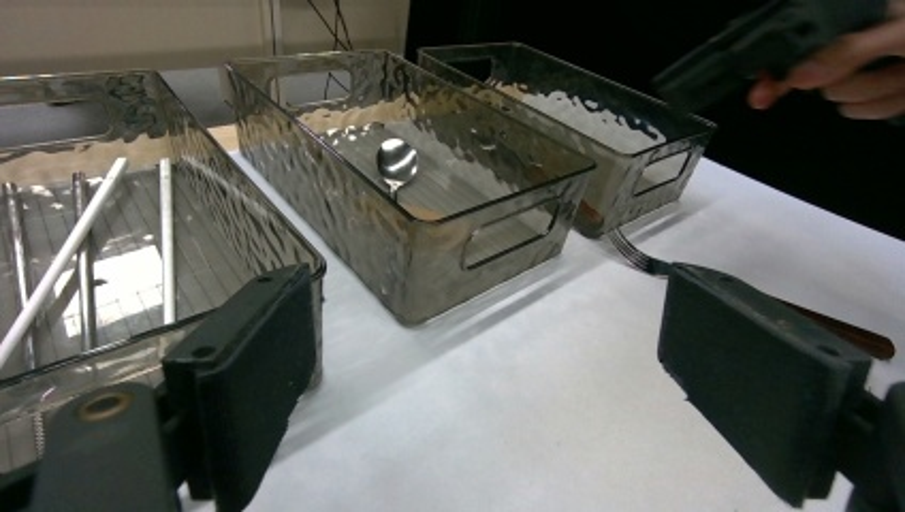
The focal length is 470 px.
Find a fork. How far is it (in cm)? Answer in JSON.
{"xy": [871, 340], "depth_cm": 31.5}
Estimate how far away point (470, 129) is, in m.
0.393
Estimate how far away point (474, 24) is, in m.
1.358
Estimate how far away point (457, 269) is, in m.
0.267
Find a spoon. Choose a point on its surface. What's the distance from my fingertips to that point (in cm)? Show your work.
Where the fingertips would meet: at (491, 287), depth ≈ 11.4 cm
Spoon: at (398, 154), depth ≈ 39.0 cm
Ahead = object depth − fingertip depth = 39.0 − 11.4 = 27.6 cm
Right of the fingertips ≈ -5.5 cm
Down from the fingertips ≈ -9.4 cm
Total distance = √(ahead² + right² + down²) = √(27.6² + (-5.5)² + (-9.4)²) = 29.7 cm
